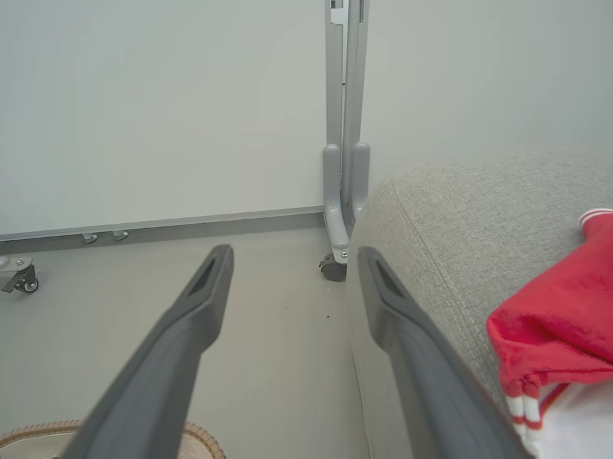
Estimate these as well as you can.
From the viewpoint, point 174,192 is farther than point 278,62 by approximately thirteen centimetres.
Measured from the camera, the grey metal post near 352,129 is sixty-eight centimetres away.
The scene depth at the small dark caster near 331,267 is sixty-six centimetres.
The distance from the camera to point 331,92 is sixty-four centimetres.
Point 85,92 is at a depth of fifty-eight centimetres.
In camera coordinates, point 357,125 has a depth of sixty-eight centimetres.
Between point 79,120 and point 416,415, the nearer to the camera turns out to be point 416,415.
Measured point to point, the grey metal post near 352,129 and the small dark caster near 331,267 are thirty centimetres apart.
